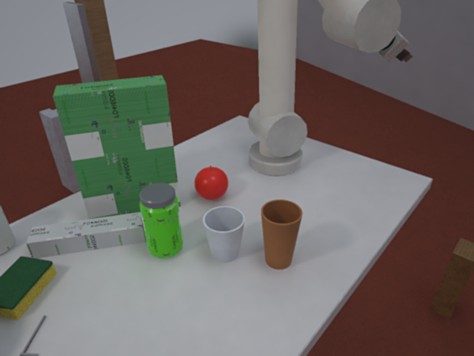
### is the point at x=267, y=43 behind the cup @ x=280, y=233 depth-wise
yes

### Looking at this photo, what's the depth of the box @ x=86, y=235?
25.6 inches

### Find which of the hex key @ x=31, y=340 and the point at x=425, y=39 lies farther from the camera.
the point at x=425, y=39

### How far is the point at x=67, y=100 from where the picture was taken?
23.7 inches

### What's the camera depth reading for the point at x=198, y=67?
194.5 inches

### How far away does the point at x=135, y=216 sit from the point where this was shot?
27.3 inches

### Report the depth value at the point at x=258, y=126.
33.7 inches

